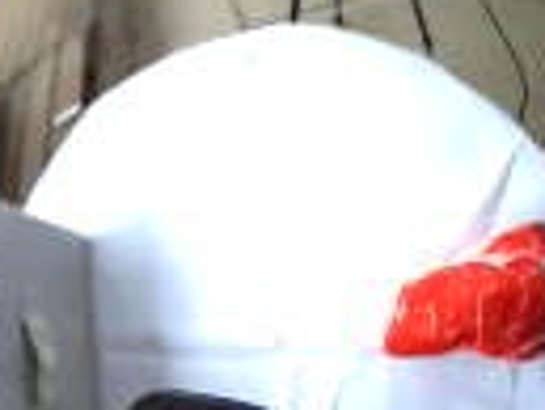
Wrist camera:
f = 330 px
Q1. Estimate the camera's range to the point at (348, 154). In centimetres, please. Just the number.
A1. 32.3

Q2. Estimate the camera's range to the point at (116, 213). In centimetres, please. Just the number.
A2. 35.2

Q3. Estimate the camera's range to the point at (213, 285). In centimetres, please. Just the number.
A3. 31.0

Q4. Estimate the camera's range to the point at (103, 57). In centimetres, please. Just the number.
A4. 112.2

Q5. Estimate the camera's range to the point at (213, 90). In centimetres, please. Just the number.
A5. 37.0

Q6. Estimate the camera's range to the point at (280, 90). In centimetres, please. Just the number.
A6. 35.3

